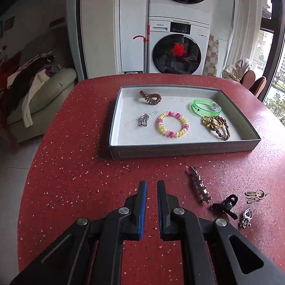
[request] Is distance camera to the table at [68, 153] smaller than 10 centimetres? (Y/N)
[reply] N.
[request] Compared to the spot at pixel [170, 79], how much farther from the lens is the spot at pixel [185, 51]?
[reply] It's 60.5 centimetres farther away.
[request] Where along the depth axis is the spot at pixel [139, 81], counting from the camera?
[reply] It's roughly 44.2 centimetres from the lens.
[request] Camera-to-tray at [184, 151] range?
[reply] 20.8 centimetres from the camera.
[request] I want to know how far the spot at pixel [261, 174] is from the camera.
[reply] Around 18.2 centimetres.
[request] Give the 3D distance separating the table at [68, 153] and the tray at [184, 151].
[reply] Estimated: 21.5 centimetres.
[request] Let me know the depth of the spot at pixel [133, 149].
[reply] Depth: 19.7 centimetres.
[request] Depth of the spot at pixel [71, 191] from the viewer?
[reply] Around 18.4 centimetres.
